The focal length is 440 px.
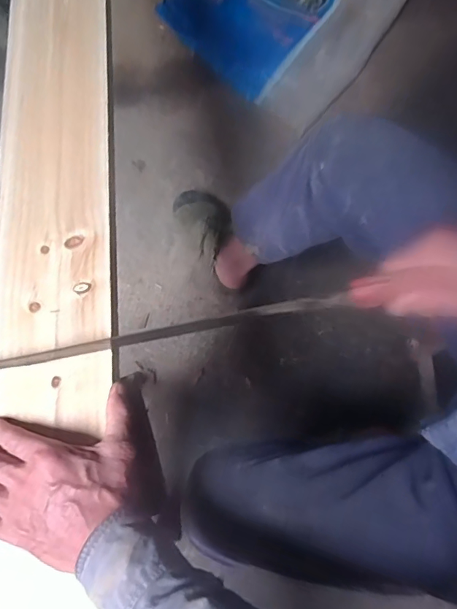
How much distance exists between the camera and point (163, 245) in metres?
1.010

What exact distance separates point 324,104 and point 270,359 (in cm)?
69.1

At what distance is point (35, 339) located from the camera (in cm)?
42.9

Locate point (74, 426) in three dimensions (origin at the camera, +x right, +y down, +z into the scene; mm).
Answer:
(-138, 112, 399)

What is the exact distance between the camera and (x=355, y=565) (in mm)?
387

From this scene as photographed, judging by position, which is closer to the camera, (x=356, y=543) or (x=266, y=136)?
(x=356, y=543)

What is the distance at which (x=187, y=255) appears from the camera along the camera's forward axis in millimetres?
1015

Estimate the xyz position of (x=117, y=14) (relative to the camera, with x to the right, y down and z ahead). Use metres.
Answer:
(-0.261, -0.687, 1.091)

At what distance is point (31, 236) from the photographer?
0.474 meters

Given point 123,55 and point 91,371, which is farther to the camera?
point 123,55

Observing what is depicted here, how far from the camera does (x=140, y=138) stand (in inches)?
42.16

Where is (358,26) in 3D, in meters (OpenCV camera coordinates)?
(0.327, -0.689, 1.110)

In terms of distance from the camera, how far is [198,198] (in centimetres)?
97.0

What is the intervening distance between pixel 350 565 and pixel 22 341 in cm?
37.3

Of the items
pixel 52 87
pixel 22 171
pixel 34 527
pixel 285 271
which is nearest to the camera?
pixel 34 527

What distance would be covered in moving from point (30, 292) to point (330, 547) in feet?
1.244

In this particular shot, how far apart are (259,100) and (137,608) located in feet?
3.762

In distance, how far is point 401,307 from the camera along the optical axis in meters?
0.351

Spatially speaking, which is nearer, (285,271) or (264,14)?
(285,271)

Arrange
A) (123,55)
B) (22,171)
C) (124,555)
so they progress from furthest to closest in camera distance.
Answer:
(123,55)
(22,171)
(124,555)

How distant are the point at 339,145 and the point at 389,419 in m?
0.582

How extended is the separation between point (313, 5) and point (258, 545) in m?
1.223

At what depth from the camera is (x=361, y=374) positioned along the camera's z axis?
901mm
